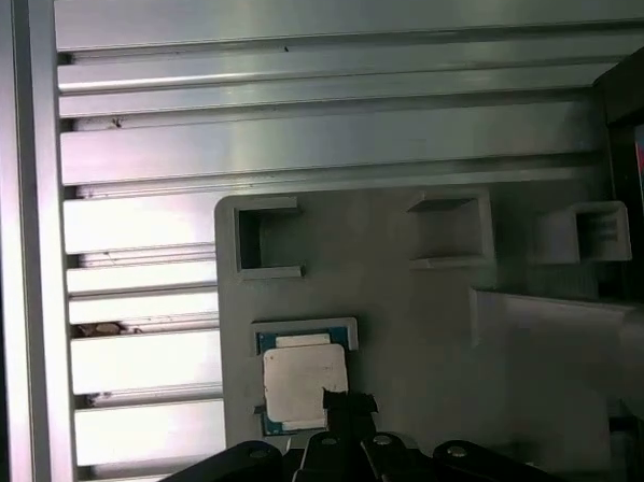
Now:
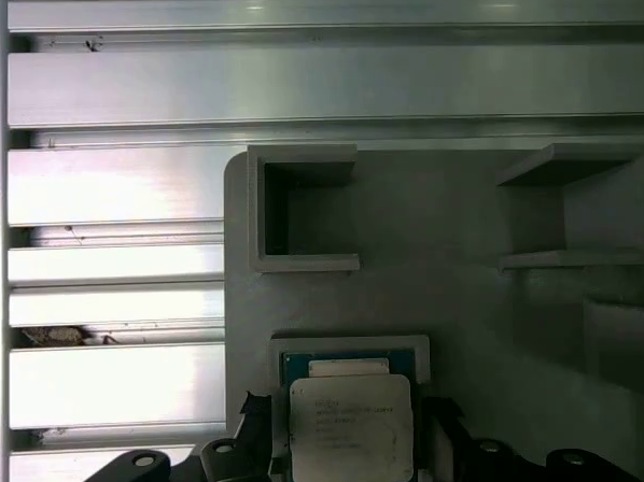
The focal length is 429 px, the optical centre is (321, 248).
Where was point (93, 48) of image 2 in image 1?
[118, 124]
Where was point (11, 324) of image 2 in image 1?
[70, 322]
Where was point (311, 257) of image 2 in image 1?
[270, 268]
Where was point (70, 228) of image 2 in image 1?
[107, 253]
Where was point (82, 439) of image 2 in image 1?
[122, 400]
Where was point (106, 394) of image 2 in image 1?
[138, 368]
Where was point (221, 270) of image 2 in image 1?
[215, 279]
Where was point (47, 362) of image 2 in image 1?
[97, 347]
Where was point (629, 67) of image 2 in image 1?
[499, 122]
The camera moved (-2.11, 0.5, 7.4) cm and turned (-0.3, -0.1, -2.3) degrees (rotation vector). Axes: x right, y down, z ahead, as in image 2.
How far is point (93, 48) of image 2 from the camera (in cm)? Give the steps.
Match in image 1: (118, 124)
Lens distortion: small
With the camera's turn undone = (118, 124) rotated by (0.3, 0.1, 2.3) degrees = (124, 114)
Parallax in y = 114 - 48 = 66 px
Pixels from centre = 114 - 248 = -134 px
Depth = (focal length * move down - pixels from centre * move ahead) / parallax = (429 * 0.5 - (-134) * 7.4) / 66 = (214.5 - (-991.6)) / 66 = 1206.1 / 66 = 18.3 cm
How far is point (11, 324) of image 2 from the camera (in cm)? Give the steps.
Match in image 1: (70, 322)
Lens distortion: small
With the camera's turn undone = (70, 322) rotated by (0.3, 0.1, 2.3) degrees = (68, 310)
Parallax in x = 68 - 11 = 57 px
Pixels from centre = 68 - 321 = -253 px
Depth = (focal length * move right - pixels from centre * move ahead) / parallax = (429 * (-2.11) - (-253) * 7.4) / 57 = (-905.19 - (-1872.2)) / 57 = 967.01 / 57 = 17.0 cm
